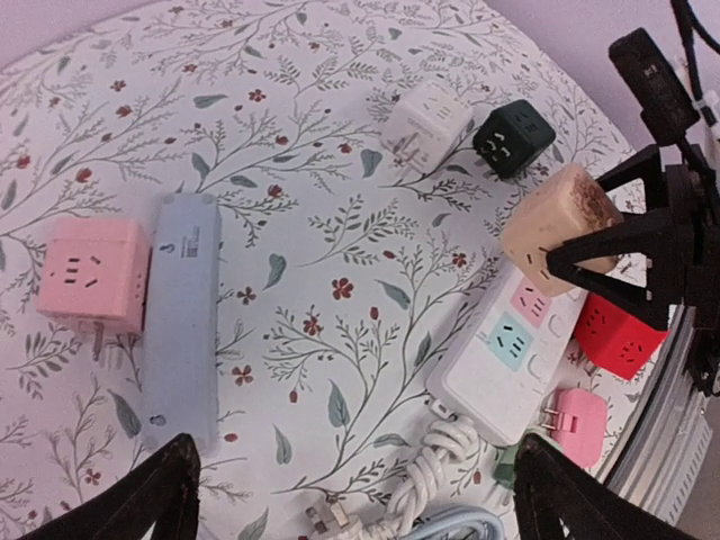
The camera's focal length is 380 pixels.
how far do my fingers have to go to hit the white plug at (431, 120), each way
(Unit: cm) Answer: Right 5.9 cm; up 7.0 cm; forward 24.8 cm.
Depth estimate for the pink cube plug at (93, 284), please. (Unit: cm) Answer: 17.6 cm.
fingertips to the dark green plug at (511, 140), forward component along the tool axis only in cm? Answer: 28.6 cm.
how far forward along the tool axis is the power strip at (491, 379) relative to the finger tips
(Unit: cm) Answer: 12.7 cm.
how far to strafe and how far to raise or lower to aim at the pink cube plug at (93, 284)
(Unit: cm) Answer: Left 14.4 cm; up 0.3 cm.
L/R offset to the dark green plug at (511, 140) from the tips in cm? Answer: Right 14.4 cm.
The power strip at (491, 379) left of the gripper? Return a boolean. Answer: False
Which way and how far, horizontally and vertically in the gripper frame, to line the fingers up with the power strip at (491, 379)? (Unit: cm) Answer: Right 9.2 cm; down 8.8 cm.
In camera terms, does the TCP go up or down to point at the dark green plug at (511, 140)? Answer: Up.
